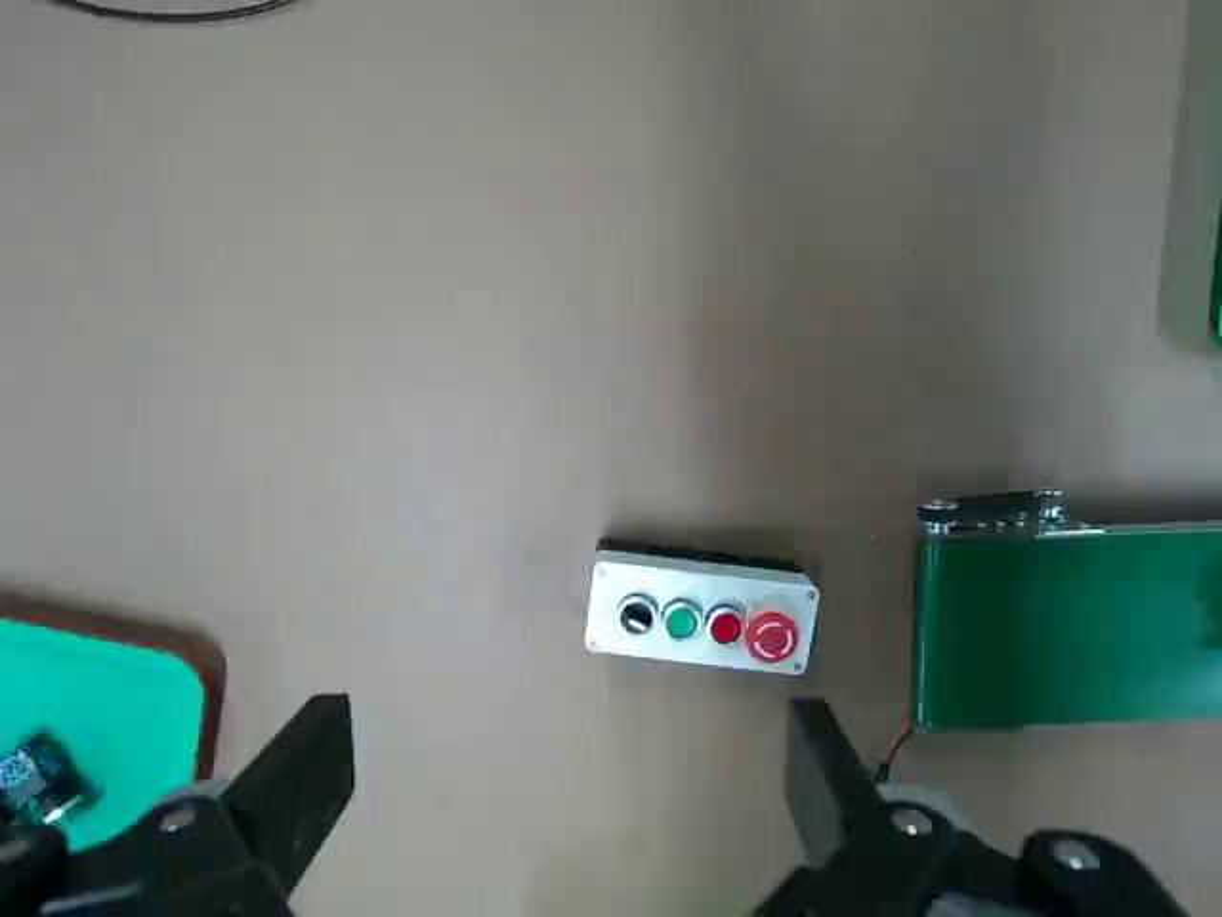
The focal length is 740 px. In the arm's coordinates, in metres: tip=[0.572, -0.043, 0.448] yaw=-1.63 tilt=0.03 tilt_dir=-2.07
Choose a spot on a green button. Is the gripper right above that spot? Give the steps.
Green button: pixel (680, 619)
Going straight down, the gripper lands at: (597, 454)
Gap right in the image ≈ 0.061 m
Gap up in the image ≈ -0.115 m
Image right, in the arm's axes = (cos(yaw), sin(yaw)) = (cos(-1.63), sin(-1.63)) = (-0.059, -0.998)
Image up, in the arm's axes = (-sin(yaw), cos(yaw)) = (0.998, -0.059)
Move = gap right · image right + gap up · image up = 0.061 · (-0.059, -0.998) + (-0.115) · (0.998, -0.059) = (-0.118, -0.054) m
New position = tip + move = (0.572, -0.043) + (-0.118, -0.054) = (0.454, -0.097) m
Length of the move = √((-0.118)² + (-0.054)²) = 0.130 m
Lined up (within 0.02 m)? 0.130 ≥ 0.02, so no
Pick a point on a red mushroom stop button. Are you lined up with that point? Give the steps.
Red mushroom stop button: pixel (774, 635)
Going straight down, the gripper lands at: (597, 454)
Gap right in the image ≈ 0.128 m
Gap up in the image ≈ -0.124 m
Image right, in the arm's axes = (cos(yaw), sin(yaw)) = (cos(-1.63), sin(-1.63)) = (-0.059, -0.998)
Image up, in the arm's axes = (-sin(yaw), cos(yaw)) = (0.998, -0.059)
Move = gap right · image right + gap up · image up = 0.128 · (-0.059, -0.998) + (-0.124) · (0.998, -0.059) = (-0.131, -0.120) m
New position = tip + move = (0.572, -0.043) + (-0.131, -0.120) = (0.441, -0.163) m
Length of the move = √((-0.131)² + (-0.120)²) = 0.178 m
Lined up (within 0.02 m)? 0.178 ≥ 0.02, so no
